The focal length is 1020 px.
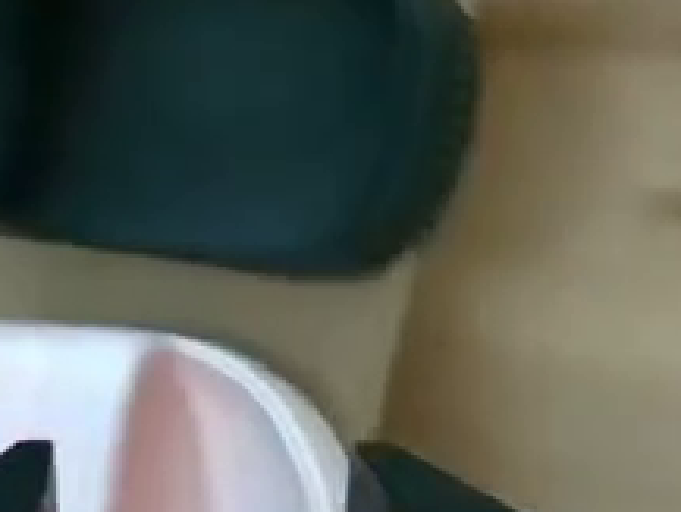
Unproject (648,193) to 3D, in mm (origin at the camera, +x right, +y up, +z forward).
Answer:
(73, 15, 273)

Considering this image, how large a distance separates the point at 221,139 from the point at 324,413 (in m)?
0.07

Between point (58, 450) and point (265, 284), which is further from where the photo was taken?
point (265, 284)

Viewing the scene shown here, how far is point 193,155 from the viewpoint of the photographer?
258 mm

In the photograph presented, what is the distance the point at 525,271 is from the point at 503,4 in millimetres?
78

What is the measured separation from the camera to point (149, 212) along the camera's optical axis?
0.26m

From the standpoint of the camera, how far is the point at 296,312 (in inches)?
10.49

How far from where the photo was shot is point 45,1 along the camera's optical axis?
27.6 cm

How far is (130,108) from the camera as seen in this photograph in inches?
10.83

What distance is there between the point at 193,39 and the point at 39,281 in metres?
0.11

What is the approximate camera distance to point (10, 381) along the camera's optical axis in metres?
0.25

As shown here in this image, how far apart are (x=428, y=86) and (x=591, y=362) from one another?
0.09m

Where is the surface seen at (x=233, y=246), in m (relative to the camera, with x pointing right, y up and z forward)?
(-0.027, 0.002, 0.247)

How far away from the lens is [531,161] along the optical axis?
0.29 meters

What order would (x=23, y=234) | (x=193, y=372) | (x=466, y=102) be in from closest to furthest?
(x=466, y=102)
(x=193, y=372)
(x=23, y=234)

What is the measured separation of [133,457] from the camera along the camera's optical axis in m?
0.23

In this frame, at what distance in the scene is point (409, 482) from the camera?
97mm

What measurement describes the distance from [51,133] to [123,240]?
0.04m

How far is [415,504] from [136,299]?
21.8 cm

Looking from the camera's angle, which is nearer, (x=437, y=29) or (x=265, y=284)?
(x=437, y=29)

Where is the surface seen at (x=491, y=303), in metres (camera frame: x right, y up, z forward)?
(0.038, -0.013, 0.288)

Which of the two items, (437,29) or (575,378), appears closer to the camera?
(437,29)

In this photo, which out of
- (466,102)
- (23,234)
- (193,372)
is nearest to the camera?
(466,102)
